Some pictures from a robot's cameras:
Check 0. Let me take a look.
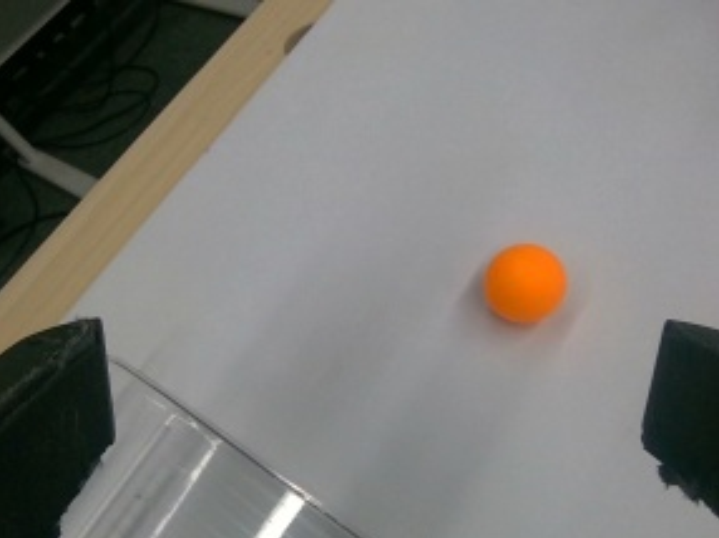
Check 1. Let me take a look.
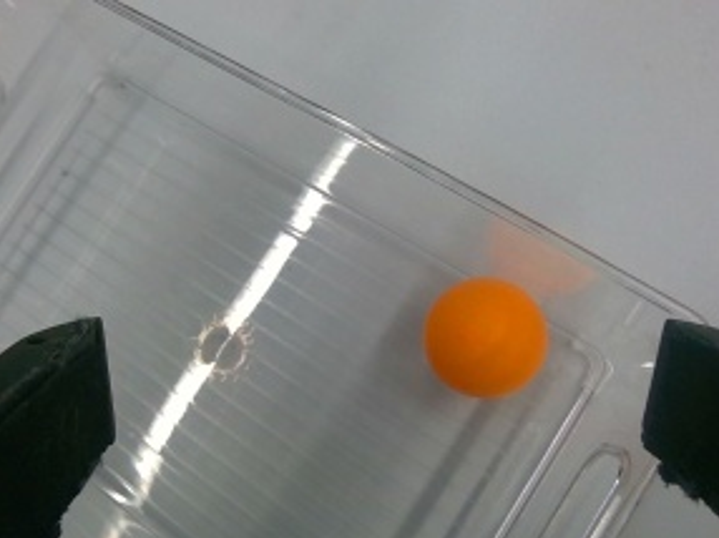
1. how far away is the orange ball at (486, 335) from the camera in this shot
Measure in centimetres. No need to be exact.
17cm
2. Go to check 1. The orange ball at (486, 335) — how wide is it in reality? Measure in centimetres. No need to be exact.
4cm
